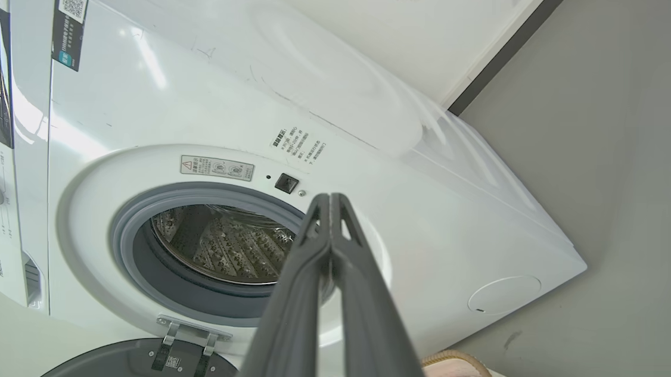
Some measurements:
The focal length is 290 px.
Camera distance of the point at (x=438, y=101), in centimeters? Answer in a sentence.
The point at (x=438, y=101) sits 90.7 cm from the camera.
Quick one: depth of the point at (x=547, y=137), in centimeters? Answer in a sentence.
The camera sees the point at (x=547, y=137) at a depth of 63.0 cm.
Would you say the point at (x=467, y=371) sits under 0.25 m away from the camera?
No
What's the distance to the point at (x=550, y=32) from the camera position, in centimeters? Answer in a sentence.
The point at (x=550, y=32) is at a depth of 73.3 cm.
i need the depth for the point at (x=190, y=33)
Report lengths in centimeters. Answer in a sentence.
The point at (x=190, y=33) sits 25.8 cm from the camera.
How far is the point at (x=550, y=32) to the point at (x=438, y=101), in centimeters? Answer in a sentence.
distance from the point at (x=550, y=32) to the point at (x=438, y=101) is roughly 31.3 cm
